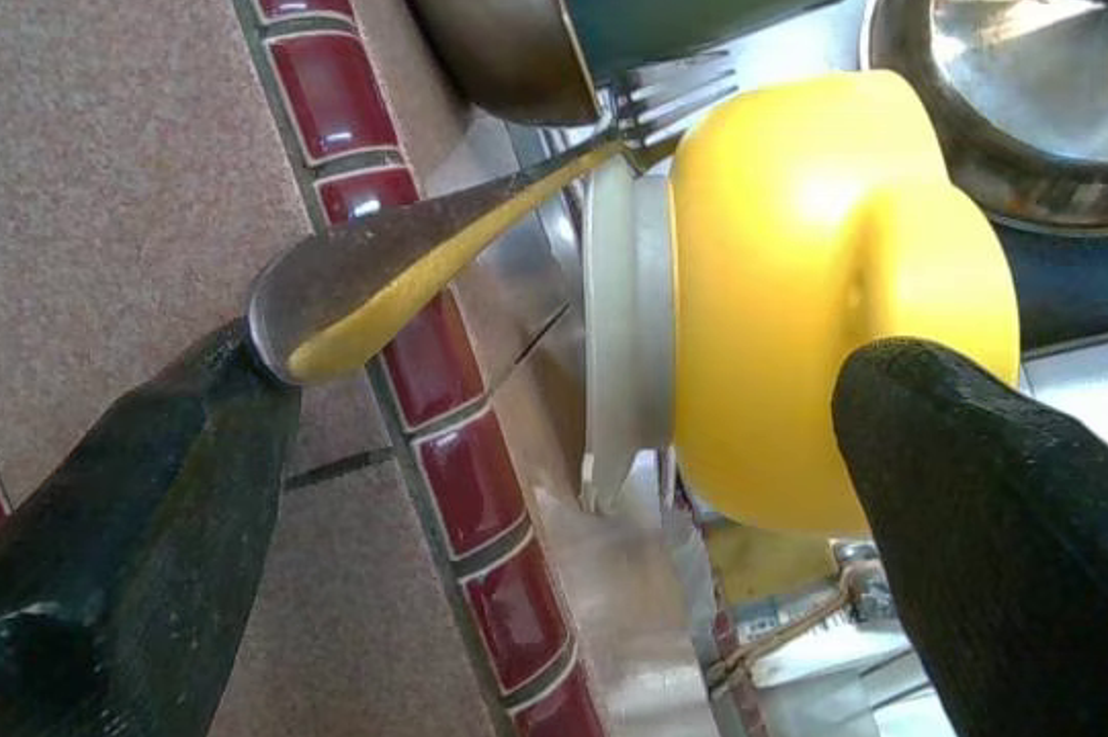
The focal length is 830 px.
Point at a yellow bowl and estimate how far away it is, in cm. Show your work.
Pixel: (826, 234)
Opposite edges: (678, 306), (1014, 300)
Span in the image = sqrt((1014 - 678)**2 + (306 - 300)**2) = 336 px
True span ~ 5.8 cm
Depth = focal length * true span / span in the image = 830 * 5.8 / 336 = 14.3 cm
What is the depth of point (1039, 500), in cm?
6.5
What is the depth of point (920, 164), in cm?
15.6
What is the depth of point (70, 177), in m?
0.12
